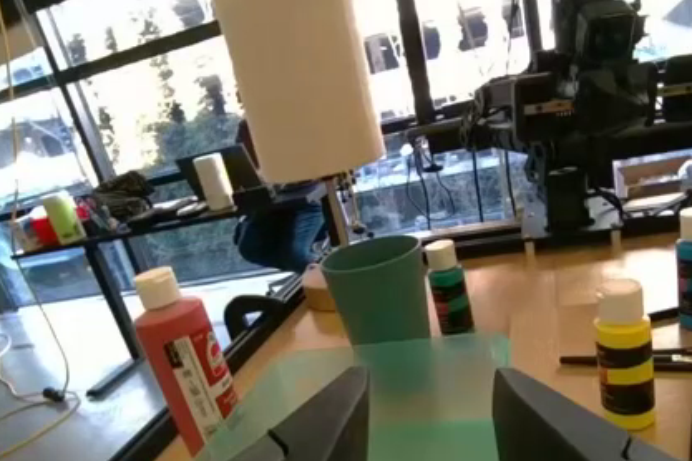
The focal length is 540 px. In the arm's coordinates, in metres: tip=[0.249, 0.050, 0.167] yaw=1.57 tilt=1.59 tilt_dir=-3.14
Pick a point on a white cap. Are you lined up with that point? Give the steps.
White cap: pixel (155, 282)
Spot straight below the gripper: below the picture
Gap right in the picture: about -0.174 m
Gap up in the picture: about 0.252 m
Picture right, in the arm's axes = (cos(yaw), sin(yaw)) = (cos(1.57), sin(1.57)) = (0.001, 1.000)
Picture up, in the arm's axes = (-sin(yaw), cos(yaw)) = (-1.000, 0.001)
Move = gap right * picture right + gap up * picture up = -0.174 * (0.001, 1.000) + 0.252 * (-1.000, 0.001) = (-0.252, -0.174) m
New position = tip + move = (0.249, 0.050) + (-0.252, -0.174) = (-0.003, -0.124) m
Length of the move = sqrt((-0.252)^2 + (-0.174)^2) = 0.306 m
Lined up (within 0.02 m)? 0.306 >= 0.02, so no
